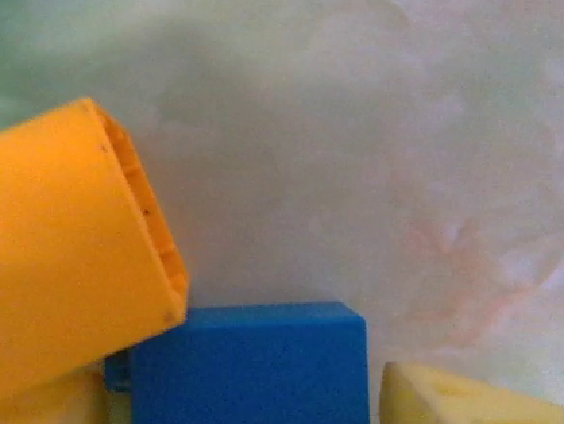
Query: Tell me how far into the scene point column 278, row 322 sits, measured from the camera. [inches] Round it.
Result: Maybe 3 inches.
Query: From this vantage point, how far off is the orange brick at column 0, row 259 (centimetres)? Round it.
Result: Around 6 centimetres.
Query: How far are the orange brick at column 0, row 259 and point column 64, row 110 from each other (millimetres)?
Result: Around 21 millimetres, point to point.
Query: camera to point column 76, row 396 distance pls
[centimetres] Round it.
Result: Depth: 8 centimetres.
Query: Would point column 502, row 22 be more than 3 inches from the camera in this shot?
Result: Yes.
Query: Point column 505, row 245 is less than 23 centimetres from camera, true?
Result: Yes.
